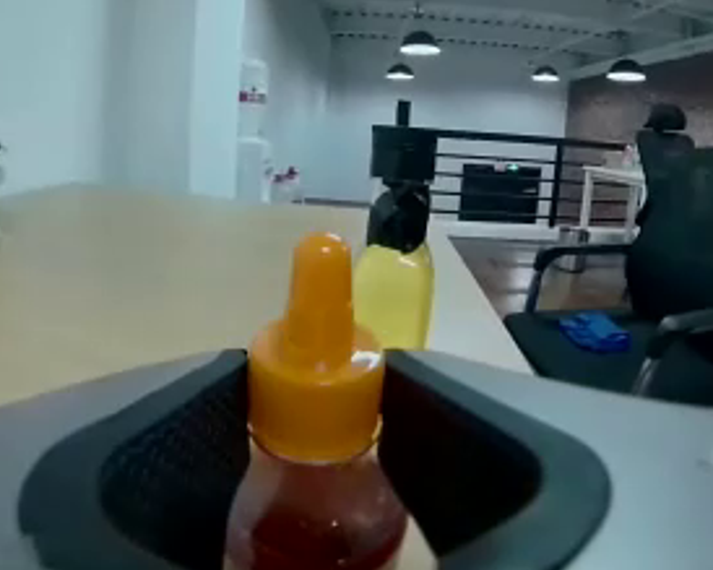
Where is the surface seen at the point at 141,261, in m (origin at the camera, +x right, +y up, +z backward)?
(-0.296, 0.019, -0.507)

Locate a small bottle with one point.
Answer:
(310,521)

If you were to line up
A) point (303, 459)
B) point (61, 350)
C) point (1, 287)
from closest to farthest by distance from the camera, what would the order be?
1. point (303, 459)
2. point (61, 350)
3. point (1, 287)

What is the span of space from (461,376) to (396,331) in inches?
3.76

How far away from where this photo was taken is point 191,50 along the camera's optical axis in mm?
1046

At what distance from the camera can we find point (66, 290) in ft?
1.290

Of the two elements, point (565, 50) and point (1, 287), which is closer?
point (1, 287)

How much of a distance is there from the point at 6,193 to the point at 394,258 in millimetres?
987

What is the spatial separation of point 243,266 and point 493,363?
0.336 m

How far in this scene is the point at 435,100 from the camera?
13.484 ft

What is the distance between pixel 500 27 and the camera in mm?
3802

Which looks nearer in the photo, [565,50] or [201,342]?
[201,342]

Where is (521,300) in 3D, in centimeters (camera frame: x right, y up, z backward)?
(97.1, -12.2, -236.7)

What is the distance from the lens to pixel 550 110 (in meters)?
4.186

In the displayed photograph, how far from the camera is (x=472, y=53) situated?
390.7 cm

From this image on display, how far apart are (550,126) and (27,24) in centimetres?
496.8

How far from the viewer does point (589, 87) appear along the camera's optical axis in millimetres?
4120

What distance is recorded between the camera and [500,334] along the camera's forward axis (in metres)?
0.435
